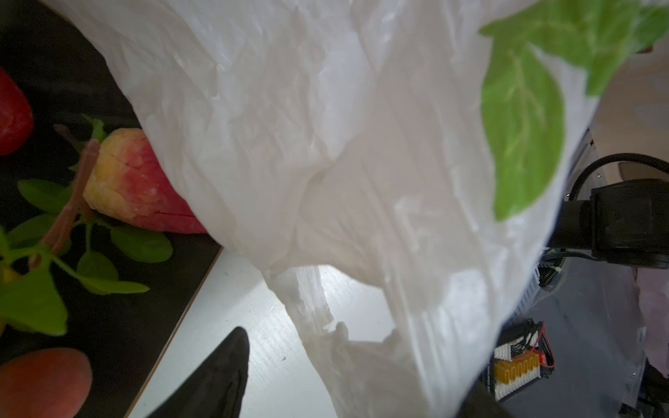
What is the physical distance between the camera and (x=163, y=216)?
0.411ft

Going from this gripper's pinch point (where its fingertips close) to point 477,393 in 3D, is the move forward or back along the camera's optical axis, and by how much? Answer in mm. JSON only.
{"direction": "back", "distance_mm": 31}

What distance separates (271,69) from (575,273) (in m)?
0.592

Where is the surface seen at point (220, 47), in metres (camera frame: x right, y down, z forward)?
(-0.039, -0.052, 0.080)

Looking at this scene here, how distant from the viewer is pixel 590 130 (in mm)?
493

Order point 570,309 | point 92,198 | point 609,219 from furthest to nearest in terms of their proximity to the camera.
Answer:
point 570,309 → point 609,219 → point 92,198

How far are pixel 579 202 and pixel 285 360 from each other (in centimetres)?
40.2

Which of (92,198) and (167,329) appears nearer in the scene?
(92,198)

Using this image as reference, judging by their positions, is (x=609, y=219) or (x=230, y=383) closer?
(x=230, y=383)

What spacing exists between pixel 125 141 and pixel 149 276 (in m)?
0.079

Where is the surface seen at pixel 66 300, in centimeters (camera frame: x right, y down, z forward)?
(-15.1, 4.8, 13.1)

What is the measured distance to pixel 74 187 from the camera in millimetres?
105

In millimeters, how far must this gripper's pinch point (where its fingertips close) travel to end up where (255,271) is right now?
114

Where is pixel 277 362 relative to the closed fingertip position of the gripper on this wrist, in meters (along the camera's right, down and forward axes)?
(-0.046, 0.068, 0.099)

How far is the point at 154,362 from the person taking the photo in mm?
143

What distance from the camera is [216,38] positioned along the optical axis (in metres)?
0.080

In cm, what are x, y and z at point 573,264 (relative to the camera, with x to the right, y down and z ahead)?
(43.2, 9.5, 42.1)

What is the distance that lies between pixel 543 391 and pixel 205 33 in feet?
1.814

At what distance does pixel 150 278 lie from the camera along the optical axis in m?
0.147

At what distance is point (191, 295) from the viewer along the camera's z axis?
0.154 metres

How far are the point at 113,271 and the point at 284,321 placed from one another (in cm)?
11.9

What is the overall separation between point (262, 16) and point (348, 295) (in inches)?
8.07

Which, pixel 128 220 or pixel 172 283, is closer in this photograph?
pixel 128 220

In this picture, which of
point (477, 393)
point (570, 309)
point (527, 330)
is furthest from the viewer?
point (570, 309)

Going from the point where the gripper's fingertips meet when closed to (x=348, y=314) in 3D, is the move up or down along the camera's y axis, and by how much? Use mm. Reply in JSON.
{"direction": "down", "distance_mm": 44}

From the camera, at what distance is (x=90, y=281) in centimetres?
10.4

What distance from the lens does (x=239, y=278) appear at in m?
0.183
